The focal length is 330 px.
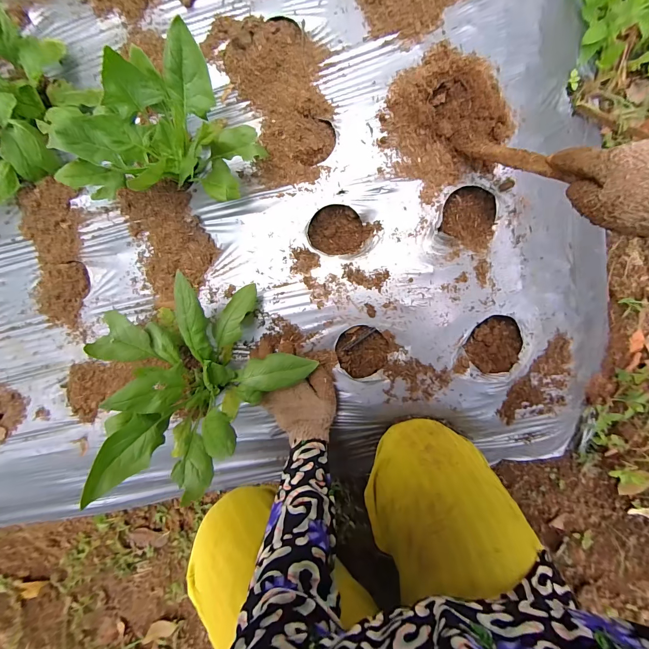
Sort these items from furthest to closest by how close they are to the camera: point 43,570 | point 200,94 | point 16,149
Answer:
point 43,570 > point 16,149 > point 200,94

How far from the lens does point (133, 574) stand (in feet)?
2.363

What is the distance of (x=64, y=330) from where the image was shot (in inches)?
21.22

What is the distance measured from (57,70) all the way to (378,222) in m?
0.605

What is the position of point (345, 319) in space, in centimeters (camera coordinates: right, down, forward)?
(3.1, -0.7, 47.9)

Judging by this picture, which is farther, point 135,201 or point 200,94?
point 135,201

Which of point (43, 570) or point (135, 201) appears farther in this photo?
point (43, 570)

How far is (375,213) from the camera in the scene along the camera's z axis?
47.2 cm

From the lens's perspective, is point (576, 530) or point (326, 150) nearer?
point (326, 150)

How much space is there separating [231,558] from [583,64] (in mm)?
882

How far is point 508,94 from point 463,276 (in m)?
0.268

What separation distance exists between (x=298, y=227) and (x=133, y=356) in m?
0.291

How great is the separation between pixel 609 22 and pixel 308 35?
1.517ft

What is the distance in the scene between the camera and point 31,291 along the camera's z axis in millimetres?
555

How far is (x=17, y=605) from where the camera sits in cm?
76.7

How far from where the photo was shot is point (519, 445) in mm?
549

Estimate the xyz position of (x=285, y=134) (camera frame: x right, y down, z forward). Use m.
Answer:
(-0.056, -0.273, 0.469)

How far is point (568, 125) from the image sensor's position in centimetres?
51.6

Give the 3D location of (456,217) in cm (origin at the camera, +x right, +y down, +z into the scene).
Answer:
(20.0, -16.1, 49.3)

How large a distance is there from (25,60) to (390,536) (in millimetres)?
839

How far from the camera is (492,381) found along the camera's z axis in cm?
46.8

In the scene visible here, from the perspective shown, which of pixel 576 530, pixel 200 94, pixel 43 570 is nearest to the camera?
pixel 200 94

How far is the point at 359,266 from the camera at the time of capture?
18.66 inches
